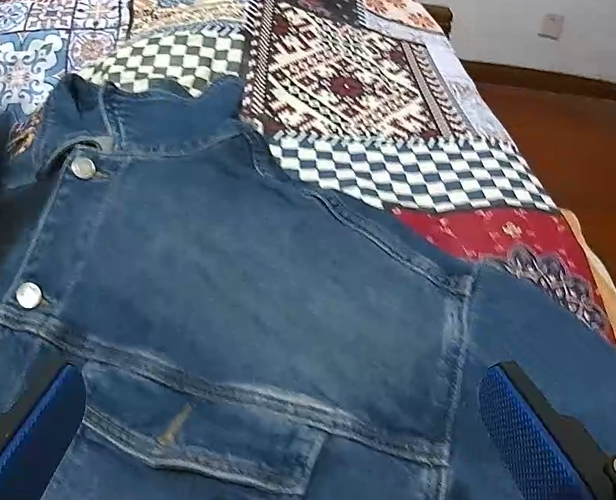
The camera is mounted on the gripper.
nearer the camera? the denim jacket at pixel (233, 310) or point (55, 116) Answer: Should be the denim jacket at pixel (233, 310).
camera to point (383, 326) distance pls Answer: I'd say 25.8 centimeters.
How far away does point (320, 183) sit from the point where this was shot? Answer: Estimated at 37.0 centimeters.
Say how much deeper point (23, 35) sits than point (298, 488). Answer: Point (23, 35) sits 28.5 centimeters further back.
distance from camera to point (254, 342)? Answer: Roughly 25.2 centimeters from the viewpoint.
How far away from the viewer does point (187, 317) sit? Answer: About 25.8 centimeters from the camera.
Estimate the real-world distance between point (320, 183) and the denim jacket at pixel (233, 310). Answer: roughly 14.8 centimeters
